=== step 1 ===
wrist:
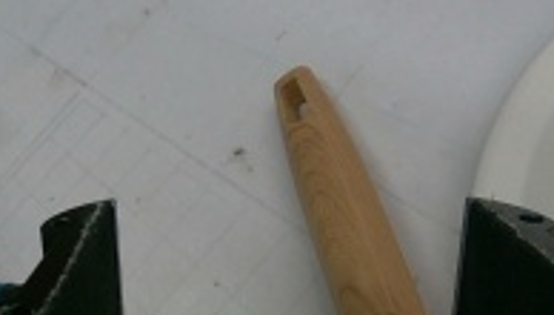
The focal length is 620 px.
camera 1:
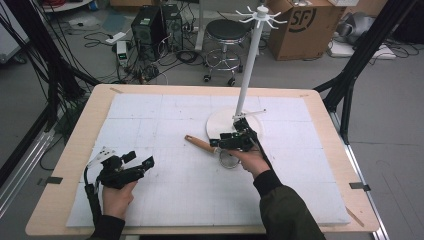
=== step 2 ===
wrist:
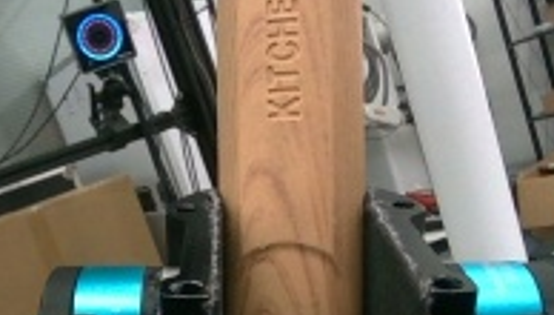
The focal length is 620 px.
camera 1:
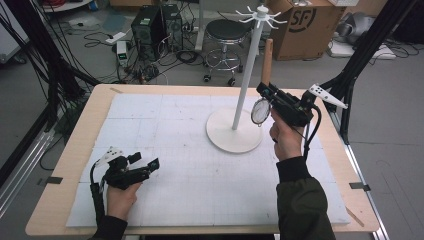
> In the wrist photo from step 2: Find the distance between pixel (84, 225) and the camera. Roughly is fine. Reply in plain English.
The camera is 209 cm from pixel (84, 225).
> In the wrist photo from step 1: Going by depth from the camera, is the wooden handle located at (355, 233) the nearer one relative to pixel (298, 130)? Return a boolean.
True
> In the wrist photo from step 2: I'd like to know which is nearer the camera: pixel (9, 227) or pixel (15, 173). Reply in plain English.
Looks like pixel (15, 173).
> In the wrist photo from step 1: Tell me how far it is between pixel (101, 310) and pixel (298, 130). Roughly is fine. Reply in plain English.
I get 13 cm.
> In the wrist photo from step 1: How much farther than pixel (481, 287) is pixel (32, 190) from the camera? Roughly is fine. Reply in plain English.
Depth difference is 17 cm.
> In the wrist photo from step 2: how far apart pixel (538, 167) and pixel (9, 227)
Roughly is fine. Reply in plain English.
About 211 cm apart.
